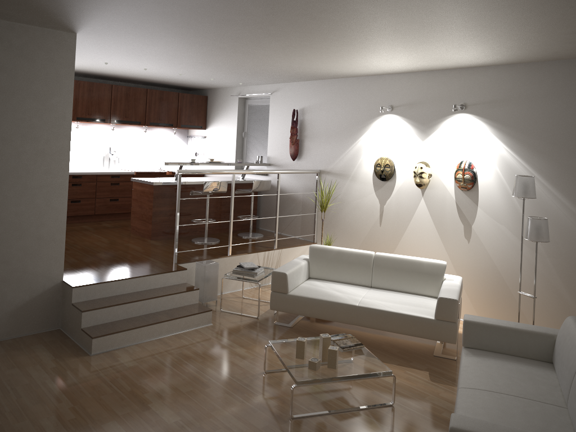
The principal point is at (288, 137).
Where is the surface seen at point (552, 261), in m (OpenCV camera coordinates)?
(2.57, 1.21, 4.79)

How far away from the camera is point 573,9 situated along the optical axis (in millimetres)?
3168

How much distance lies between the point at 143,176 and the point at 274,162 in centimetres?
236

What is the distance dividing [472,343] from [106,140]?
685 cm

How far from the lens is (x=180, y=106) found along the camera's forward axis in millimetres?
8869

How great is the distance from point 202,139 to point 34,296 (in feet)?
16.6

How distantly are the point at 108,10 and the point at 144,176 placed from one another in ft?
16.6

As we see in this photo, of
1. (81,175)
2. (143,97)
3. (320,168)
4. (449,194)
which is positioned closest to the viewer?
(449,194)

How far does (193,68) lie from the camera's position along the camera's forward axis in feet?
21.7

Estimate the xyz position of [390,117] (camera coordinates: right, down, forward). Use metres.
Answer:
(1.29, -0.25, 6.25)

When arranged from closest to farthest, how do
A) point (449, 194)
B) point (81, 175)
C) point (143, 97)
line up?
point (449, 194) → point (81, 175) → point (143, 97)

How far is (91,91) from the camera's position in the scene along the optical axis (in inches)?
306

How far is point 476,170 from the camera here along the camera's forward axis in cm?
539

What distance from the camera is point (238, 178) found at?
8087mm

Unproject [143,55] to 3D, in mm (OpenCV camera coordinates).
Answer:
(-1693, -956, 5759)

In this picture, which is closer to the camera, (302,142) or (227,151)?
(302,142)

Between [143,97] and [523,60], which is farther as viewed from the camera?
[143,97]

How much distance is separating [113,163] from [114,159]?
70 mm

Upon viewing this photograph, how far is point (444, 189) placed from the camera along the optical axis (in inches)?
223

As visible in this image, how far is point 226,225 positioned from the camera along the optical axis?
24.8 ft

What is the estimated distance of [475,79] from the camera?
214 inches

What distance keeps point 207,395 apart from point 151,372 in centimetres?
58

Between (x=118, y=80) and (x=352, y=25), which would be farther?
(x=118, y=80)
